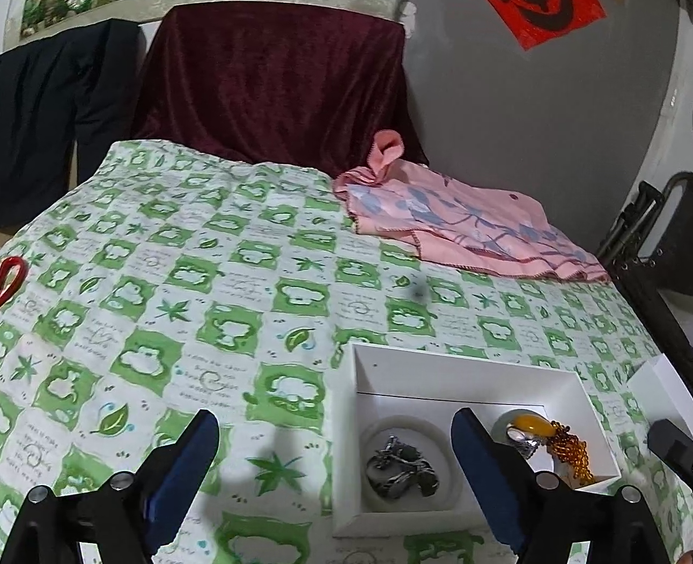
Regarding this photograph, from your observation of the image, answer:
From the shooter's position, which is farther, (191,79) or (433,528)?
(191,79)

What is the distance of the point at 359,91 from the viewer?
1.482ft

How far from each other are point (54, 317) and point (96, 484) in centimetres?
14.4

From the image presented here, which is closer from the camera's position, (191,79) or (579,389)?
(579,389)

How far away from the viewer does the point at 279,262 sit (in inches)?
11.59

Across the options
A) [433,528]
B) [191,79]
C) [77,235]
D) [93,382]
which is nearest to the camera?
[433,528]

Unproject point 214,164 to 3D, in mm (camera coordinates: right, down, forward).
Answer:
(-204, -190, 470)

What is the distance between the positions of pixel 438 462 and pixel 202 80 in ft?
1.95

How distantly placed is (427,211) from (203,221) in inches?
11.56

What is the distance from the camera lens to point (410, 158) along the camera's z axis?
2.269ft

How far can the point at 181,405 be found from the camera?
0.16 m

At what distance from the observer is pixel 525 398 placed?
21.5cm

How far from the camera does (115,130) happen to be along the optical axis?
1.648 feet

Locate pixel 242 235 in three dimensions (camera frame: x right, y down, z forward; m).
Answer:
(-0.105, -0.049, 0.321)

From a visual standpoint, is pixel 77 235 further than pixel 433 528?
Yes

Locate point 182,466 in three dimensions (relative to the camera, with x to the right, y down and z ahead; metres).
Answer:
(-0.046, 0.050, 0.073)

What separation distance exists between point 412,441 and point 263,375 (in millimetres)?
101

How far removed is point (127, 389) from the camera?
0.16 meters

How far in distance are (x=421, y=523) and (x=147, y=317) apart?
0.22 metres

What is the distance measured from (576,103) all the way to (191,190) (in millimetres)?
869

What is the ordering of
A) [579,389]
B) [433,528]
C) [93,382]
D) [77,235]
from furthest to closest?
[77,235] > [579,389] > [93,382] > [433,528]

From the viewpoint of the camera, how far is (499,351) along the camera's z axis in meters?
0.27

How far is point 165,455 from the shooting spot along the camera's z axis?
7.3 centimetres
